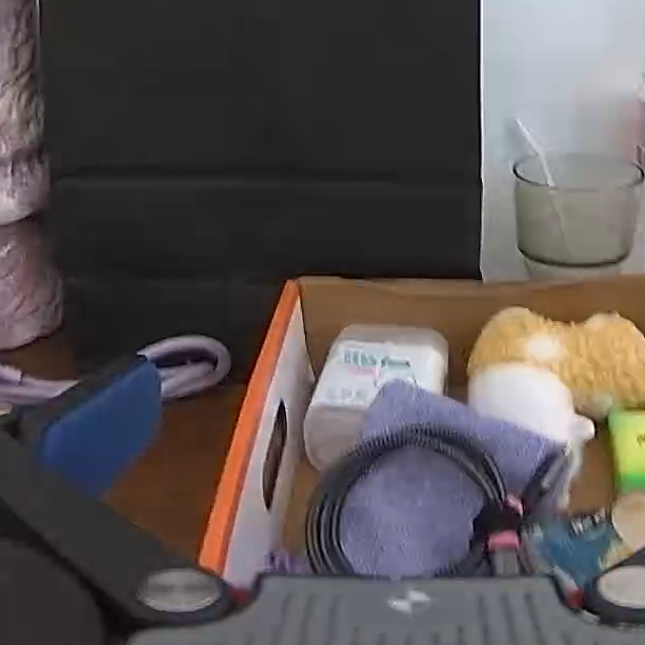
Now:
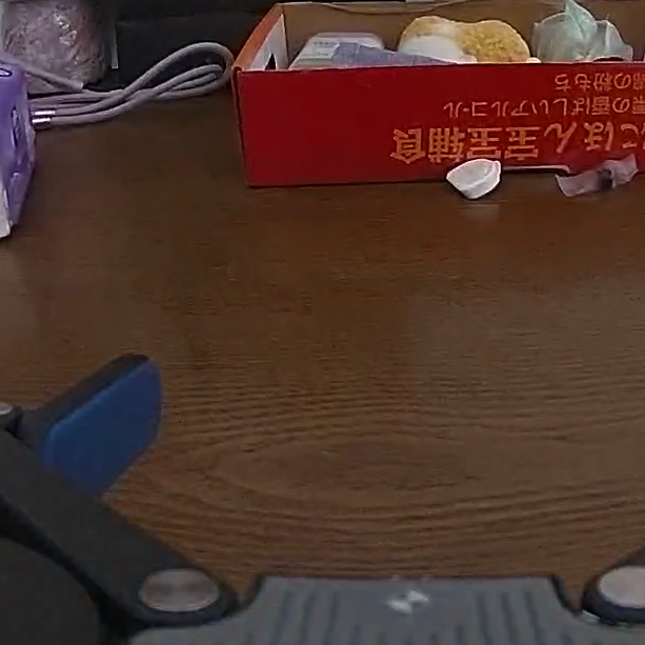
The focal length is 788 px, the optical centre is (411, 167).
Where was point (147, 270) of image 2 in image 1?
out of view
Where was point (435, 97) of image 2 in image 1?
hidden
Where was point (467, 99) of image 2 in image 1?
hidden
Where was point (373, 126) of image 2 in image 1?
out of view
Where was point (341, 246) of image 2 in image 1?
out of view
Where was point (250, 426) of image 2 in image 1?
out of view
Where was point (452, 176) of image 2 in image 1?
out of view
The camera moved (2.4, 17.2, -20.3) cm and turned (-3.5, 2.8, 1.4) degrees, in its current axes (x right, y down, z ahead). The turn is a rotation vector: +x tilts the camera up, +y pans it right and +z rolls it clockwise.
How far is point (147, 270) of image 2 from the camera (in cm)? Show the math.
Same point in image 1: out of view, so can't triangulate
Depth ≈ 36.1 cm
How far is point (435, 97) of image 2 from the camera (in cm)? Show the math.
Same point in image 1: hidden, so can't triangulate
Depth ≈ 43.7 cm
